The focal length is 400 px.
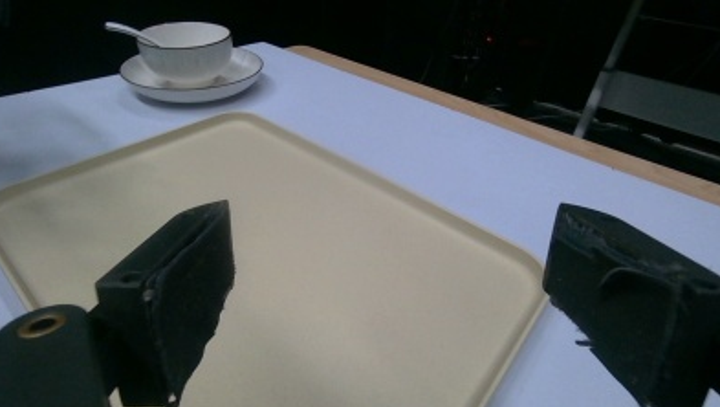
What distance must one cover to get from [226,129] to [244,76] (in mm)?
124

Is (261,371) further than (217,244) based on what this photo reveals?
Yes

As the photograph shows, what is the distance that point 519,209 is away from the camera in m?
0.361

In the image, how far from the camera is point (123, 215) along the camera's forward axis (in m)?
0.313

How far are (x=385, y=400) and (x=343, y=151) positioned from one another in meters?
0.267

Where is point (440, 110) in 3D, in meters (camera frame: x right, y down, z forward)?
(0.105, -0.121, 0.526)

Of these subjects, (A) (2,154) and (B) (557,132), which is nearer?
(A) (2,154)

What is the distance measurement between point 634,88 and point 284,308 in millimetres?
1751

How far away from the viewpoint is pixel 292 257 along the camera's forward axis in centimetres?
29.1

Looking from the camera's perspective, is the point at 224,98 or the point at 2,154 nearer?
the point at 2,154

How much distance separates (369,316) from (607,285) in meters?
0.196

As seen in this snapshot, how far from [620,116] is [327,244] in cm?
210.1

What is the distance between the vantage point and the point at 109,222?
306 millimetres

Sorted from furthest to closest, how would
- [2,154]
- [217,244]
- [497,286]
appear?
[2,154], [497,286], [217,244]

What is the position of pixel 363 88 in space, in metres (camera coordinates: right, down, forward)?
(0.005, -0.163, 0.569)

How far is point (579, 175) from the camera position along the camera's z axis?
1.372 feet

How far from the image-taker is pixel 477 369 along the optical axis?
0.230 metres

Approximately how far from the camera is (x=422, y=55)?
180.6 centimetres

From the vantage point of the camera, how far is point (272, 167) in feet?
1.256

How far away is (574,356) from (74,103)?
56.9 cm

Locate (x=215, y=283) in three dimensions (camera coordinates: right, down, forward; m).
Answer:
(-0.029, 0.016, 0.080)

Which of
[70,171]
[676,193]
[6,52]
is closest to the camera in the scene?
[70,171]

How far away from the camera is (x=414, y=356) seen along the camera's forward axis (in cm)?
23.4
